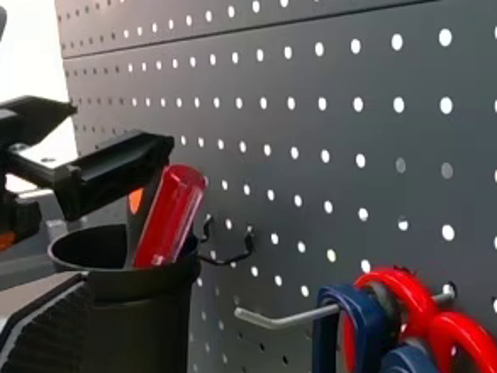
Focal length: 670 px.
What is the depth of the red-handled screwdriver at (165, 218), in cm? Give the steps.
Real size ≈ 2.4 cm
Opposite edges: (148, 212), (191, 227)
Size in the image = √((191 − 148)² + (227 − 212)²) = 46 px
Distance from the camera = focal length × real size / size in the image = 670 × 2.4 / 46 = 35.0 cm
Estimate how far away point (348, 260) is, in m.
0.298
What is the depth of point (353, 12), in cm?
26.0
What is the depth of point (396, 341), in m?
0.246
